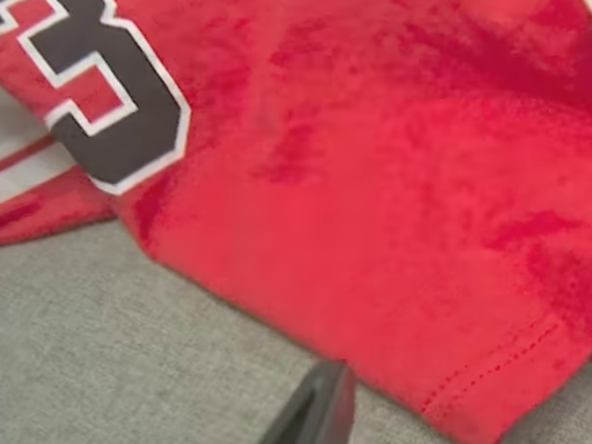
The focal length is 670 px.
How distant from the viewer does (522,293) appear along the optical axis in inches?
5.72

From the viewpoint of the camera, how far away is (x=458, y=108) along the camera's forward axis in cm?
18.9

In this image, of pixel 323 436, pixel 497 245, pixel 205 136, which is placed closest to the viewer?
pixel 323 436

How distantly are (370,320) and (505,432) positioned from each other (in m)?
0.046

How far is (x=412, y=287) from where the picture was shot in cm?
15.9

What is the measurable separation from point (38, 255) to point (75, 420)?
7.4 cm

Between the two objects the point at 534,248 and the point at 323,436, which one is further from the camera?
the point at 534,248

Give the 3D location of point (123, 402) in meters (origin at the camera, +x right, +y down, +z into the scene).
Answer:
(-0.045, 0.048, 0.187)

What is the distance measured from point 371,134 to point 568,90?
0.056 meters

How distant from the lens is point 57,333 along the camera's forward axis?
0.713 feet

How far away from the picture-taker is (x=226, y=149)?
0.217m

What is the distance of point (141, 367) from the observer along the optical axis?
193mm

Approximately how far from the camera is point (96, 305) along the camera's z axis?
0.714 feet

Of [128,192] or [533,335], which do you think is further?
[128,192]

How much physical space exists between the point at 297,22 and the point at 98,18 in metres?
0.059

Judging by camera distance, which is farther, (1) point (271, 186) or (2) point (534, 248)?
(1) point (271, 186)

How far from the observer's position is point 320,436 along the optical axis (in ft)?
0.295

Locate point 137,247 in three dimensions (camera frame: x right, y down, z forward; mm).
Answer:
(-48, 9, 227)

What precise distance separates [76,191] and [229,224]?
7.8cm

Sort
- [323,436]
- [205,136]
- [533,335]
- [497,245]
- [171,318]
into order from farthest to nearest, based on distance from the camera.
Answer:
[205,136] > [171,318] > [497,245] > [533,335] > [323,436]

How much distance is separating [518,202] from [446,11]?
2.27 inches

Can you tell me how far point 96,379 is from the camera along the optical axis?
197 mm

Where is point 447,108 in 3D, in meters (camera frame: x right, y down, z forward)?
(0.043, -0.032, 0.191)
